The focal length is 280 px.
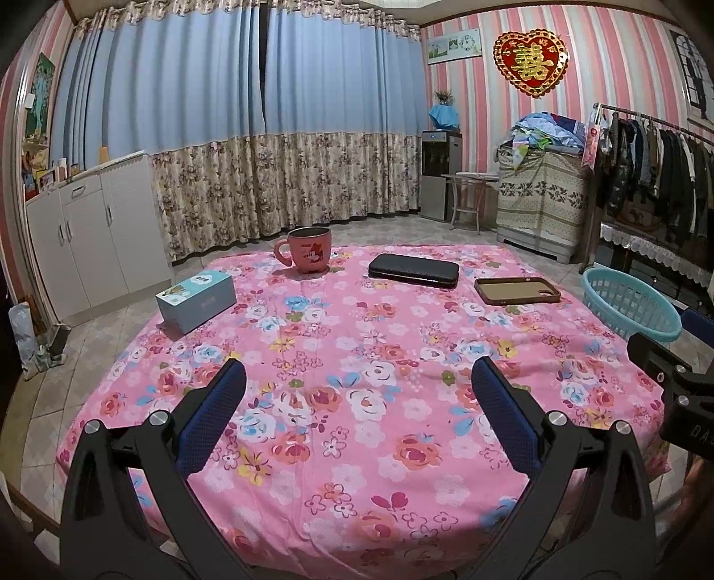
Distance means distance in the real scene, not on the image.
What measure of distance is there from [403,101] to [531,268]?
115.60 inches

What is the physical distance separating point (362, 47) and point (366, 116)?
83.7 cm

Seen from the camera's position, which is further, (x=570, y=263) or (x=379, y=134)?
(x=379, y=134)

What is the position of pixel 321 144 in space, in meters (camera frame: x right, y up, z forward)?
(-0.334, 1.324, 2.380)

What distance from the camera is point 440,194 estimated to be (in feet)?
9.170

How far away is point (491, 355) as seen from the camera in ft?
0.877

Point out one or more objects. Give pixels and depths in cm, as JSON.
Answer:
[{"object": "pink mug", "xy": [307, 252], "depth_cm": 46.7}, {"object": "blue box", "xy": [196, 296], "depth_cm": 32.9}, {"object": "table", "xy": [358, 513], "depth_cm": 12.9}, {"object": "brown phone case", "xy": [517, 292], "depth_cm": 39.5}, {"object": "black case", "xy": [415, 270], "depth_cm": 45.3}]

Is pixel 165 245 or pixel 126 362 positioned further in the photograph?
pixel 165 245

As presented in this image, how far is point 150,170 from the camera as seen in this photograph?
1208 millimetres

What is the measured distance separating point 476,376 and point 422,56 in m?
3.801

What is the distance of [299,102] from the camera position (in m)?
2.080

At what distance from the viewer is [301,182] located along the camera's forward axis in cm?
239.2

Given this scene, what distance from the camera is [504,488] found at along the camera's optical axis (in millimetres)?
131

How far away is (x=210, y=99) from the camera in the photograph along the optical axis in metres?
1.624

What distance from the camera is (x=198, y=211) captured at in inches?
77.03

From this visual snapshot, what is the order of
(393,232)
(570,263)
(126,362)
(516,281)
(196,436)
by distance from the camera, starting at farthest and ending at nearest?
(393,232) > (570,263) > (516,281) > (126,362) > (196,436)

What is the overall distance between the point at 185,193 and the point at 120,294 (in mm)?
981

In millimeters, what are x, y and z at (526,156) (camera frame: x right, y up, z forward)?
(1346, 1010, 1719)
